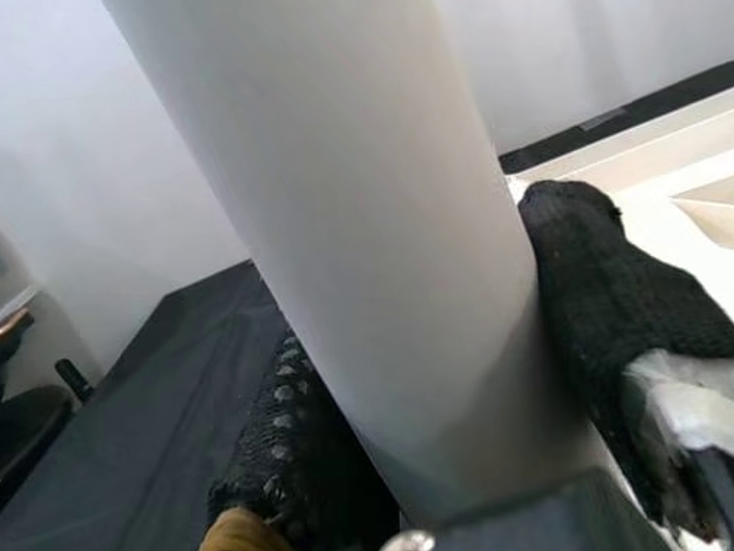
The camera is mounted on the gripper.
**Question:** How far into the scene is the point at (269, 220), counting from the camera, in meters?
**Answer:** 0.059 meters

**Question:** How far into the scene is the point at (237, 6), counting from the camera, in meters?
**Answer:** 0.059 meters

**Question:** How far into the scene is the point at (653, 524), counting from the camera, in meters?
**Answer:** 0.064 meters

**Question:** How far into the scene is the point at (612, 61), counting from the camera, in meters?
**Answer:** 0.661 meters

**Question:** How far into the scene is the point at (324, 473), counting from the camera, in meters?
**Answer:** 0.064 meters

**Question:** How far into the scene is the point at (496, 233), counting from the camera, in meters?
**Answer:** 0.062 meters

